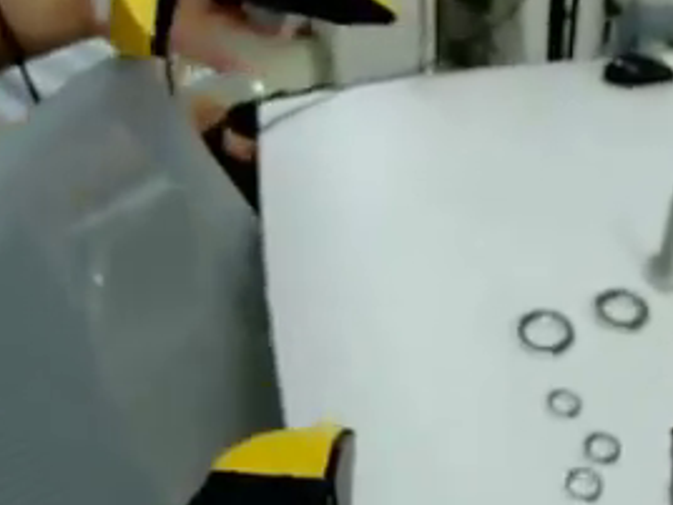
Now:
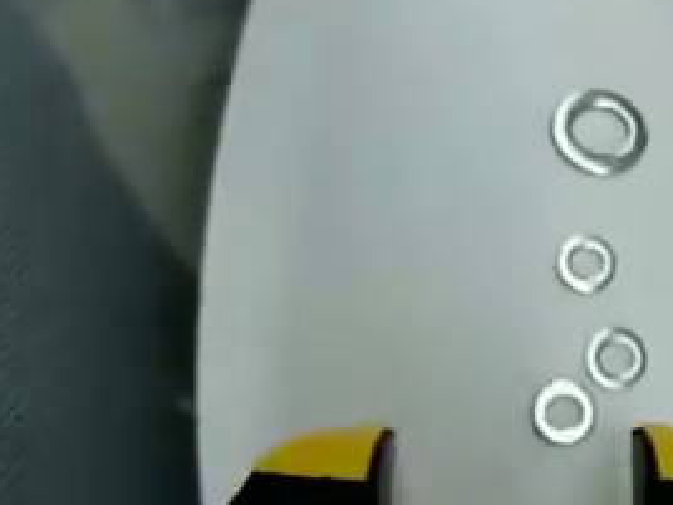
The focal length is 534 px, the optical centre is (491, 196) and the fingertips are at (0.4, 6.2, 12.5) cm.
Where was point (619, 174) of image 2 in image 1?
[562, 353]
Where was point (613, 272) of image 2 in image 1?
[580, 405]
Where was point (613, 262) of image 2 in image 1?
[578, 400]
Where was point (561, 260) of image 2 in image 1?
[546, 406]
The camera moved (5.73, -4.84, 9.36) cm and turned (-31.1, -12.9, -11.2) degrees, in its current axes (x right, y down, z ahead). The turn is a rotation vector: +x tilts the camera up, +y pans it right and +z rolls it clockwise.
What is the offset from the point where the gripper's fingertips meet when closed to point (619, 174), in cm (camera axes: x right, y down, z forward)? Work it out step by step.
Same point in image 1: (562, 353)
Lens distortion: too large to triangulate
Depth ≈ 18.3 cm
Right of the camera = (x − centre x) × depth ÷ focal length = (619 − 491) × 18.3 ÷ 534 = 4.4 cm
Down from the camera = (y − centre y) × depth ÷ focal length = (174 − 196) × 18.3 ÷ 534 = -0.8 cm
Offset = (right, down, depth) − fingertips = (4.4, -0.8, 18.3) − (0.4, 6.2, 12.5) = (4.0, -7.0, 5.8) cm
Between the fingers? no
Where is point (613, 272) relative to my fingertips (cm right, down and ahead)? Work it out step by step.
Same point in image 1: (580, 405)
Lens distortion: too large to triangulate
Depth ≈ 16.7 cm
Right of the camera = (x − centre x) × depth ÷ focal length = (613 − 491) × 16.7 ÷ 534 = 3.8 cm
Down from the camera = (y − centre y) × depth ÷ focal length = (272 − 196) × 16.7 ÷ 534 = 2.4 cm
Offset = (right, down, depth) − fingertips = (3.8, 2.4, 16.7) − (0.4, 6.2, 12.5) = (3.4, -3.8, 4.2) cm
Between the fingers? no
